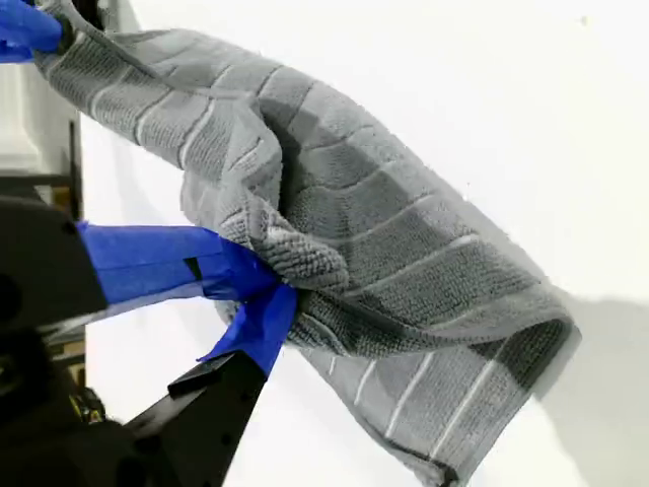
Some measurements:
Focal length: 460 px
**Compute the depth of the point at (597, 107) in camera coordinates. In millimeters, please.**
154mm.

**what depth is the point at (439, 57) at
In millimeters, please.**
197mm.

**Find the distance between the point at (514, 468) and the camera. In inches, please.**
7.7in.

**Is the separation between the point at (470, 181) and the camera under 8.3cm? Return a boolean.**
False

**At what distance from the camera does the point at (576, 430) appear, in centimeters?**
17.4cm.

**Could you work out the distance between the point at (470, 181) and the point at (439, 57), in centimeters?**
5.5cm.

